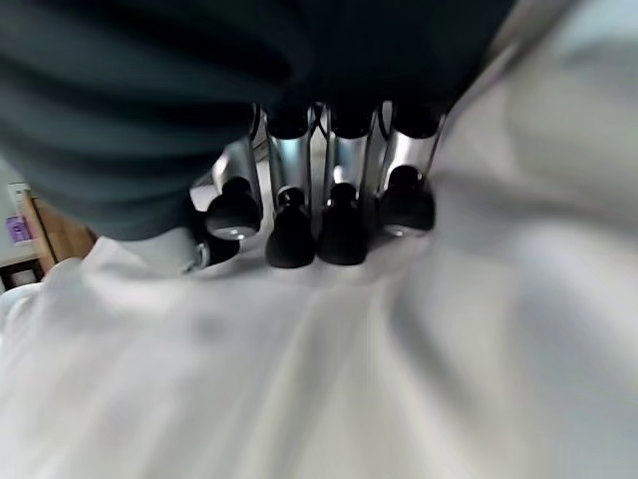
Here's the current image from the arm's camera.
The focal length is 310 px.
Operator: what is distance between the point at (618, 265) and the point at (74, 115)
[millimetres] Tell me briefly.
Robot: I get 195 mm.
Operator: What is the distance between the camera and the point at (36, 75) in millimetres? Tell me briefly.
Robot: Looks like 89 mm.
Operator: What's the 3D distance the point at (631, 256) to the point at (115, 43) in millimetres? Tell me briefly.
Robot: Roughly 183 mm in a straight line.
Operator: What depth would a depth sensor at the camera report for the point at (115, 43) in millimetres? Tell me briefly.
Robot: Roughly 85 mm from the viewpoint.
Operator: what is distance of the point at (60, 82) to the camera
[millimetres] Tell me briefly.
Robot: The point at (60, 82) sits about 91 mm away.
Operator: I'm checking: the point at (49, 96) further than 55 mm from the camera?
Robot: Yes.
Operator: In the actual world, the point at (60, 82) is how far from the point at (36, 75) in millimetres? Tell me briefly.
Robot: It comes to 6 mm.
